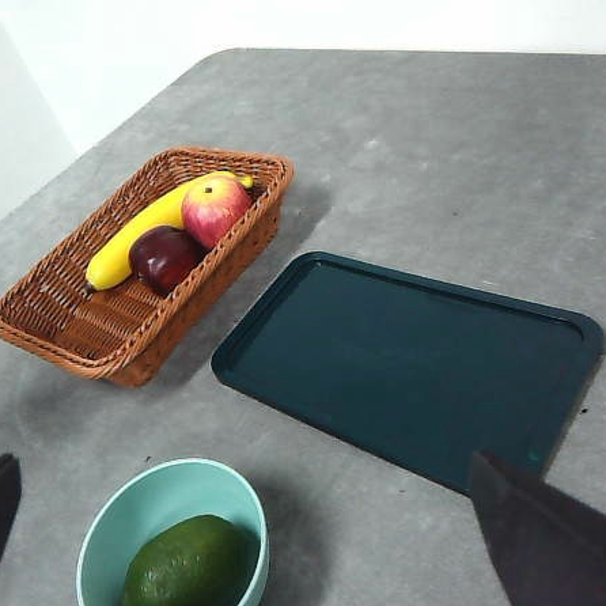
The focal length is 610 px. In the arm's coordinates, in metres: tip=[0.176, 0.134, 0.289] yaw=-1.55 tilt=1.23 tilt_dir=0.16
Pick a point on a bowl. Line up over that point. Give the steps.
Bowl: at (141, 507)
Going straight down, the gripper lands: below the picture
Offset right in the picture ≈ -0.157 m
Offset up in the picture ≈ 0.153 m
Picture right, in the arm's axes = (cos(yaw), sin(yaw)) = (cos(-1.55), sin(-1.55)) = (0.021, -1.000)
Picture up, in the arm's axes = (-sin(yaw), cos(yaw)) = (1.000, 0.021)
Move = offset right × picture right + offset up × picture up = -0.157 × (0.021, -1.000) + 0.153 × (1.000, 0.021) = (0.150, 0.160) m
Target = tip + move = (0.176, 0.134) + (0.150, 0.160) = (0.326, 0.294) m
Length of the move = √(0.150² + 0.160²) = 0.219 m
Lined up to begin with (within 0.02 m)? 0.219 ≥ 0.02, so no
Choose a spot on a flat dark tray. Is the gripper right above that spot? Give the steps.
Flat dark tray: at (411, 360)
Going straight down, the gripper lands: below the picture
Offset right in the picture ≈ 0.040 m
Offset up in the picture ≈ 0.258 m
Picture right, in the arm's axes = (cos(yaw), sin(yaw)) = (cos(-1.55), sin(-1.55)) = (0.021, -1.000)
Picture up, in the arm's axes = (-sin(yaw), cos(yaw)) = (1.000, 0.021)
Move = offset right × picture right + offset up × picture up = 0.040 × (0.021, -1.000) + 0.258 × (1.000, 0.021) = (0.259, -0.035) m
Target = tip + move = (0.176, 0.134) + (0.259, -0.035) = (0.435, 0.099) m
Length of the move = √(0.259² + (-0.035)²) = 0.261 m
Lined up (within 0.02 m)? 0.261 ≥ 0.02, so no
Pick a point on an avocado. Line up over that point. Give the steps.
Avocado: at (186, 572)
Going straight down, the gripper lands: below the picture
Offset right in the picture ≈ -0.116 m
Offset up in the picture ≈ 0.098 m
Picture right, in the arm's axes = (cos(yaw), sin(yaw)) = (cos(-1.55), sin(-1.55)) = (0.021, -1.000)
Picture up, in the arm's axes = (-sin(yaw), cos(yaw)) = (1.000, 0.021)
Move = offset right × picture right + offset up × picture up = -0.116 × (0.021, -1.000) + 0.098 × (1.000, 0.021) = (0.096, 0.118) m
Target = tip + move = (0.176, 0.134) + (0.096, 0.118) = (0.272, 0.252) m
Length of the move = √(0.096² + 0.118²) = 0.152 m
Lined up to begin with (within 0.02 m)? 0.152 ≥ 0.02, so no
